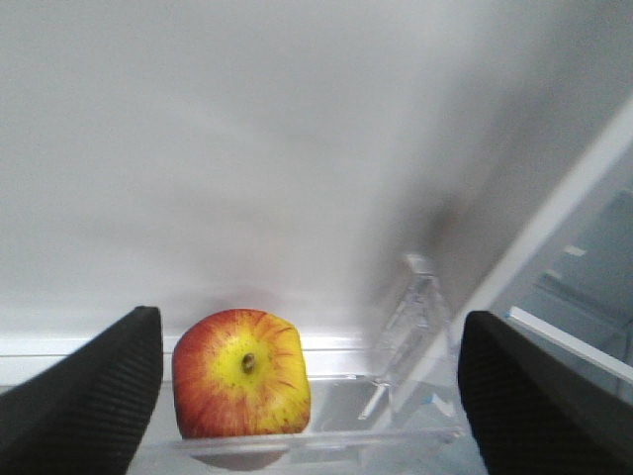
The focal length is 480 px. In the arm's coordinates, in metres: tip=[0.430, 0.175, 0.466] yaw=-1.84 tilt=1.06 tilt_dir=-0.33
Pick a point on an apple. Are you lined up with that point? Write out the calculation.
Apple: pixel (238, 365)
Where the gripper would land, going straight down: (278, 458)
Gap right in the picture ≈ -0.020 m
Gap up in the picture ≈ 0.035 m
Picture right, in the arm's axes = (cos(yaw), sin(yaw)) = (cos(-1.84), sin(-1.84)) = (-0.266, -0.964)
Picture up, in the arm's axes = (-sin(yaw), cos(yaw)) = (0.964, -0.266)
Move = gap right × picture right + gap up × picture up = -0.020 × (-0.266, -0.964) + 0.035 × (0.964, -0.266) = (0.039, 0.010) m
Goal = tip + move = (0.430, 0.175) + (0.039, 0.010) = (0.469, 0.185) m
Distance to move = √(0.039² + 0.010²) = 0.040 m
Lined up (within 0.02 m)? 0.040 ≥ 0.02, so no
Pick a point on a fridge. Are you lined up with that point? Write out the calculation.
Fridge: pixel (368, 172)
Where the gripper would land, going straight down: (278, 458)
Gap right in the picture ≈ 0.030 m
Gap up in the picture ≈ 0.105 m
Picture right, in the arm's axes = (cos(yaw), sin(yaw)) = (cos(-1.84), sin(-1.84)) = (-0.266, -0.964)
Picture up, in the arm's axes = (-sin(yaw), cos(yaw)) = (0.964, -0.266)
Move = gap right × picture right + gap up × picture up = 0.030 × (-0.266, -0.964) + 0.105 × (0.964, -0.266) = (0.093, -0.057) m
Goal = tip + move = (0.430, 0.175) + (0.093, -0.057) = (0.523, 0.118) m
Distance to move = √(0.093² + (-0.057)²) = 0.109 m
Lined up (within 0.02 m)? 0.109 ≥ 0.02, so no
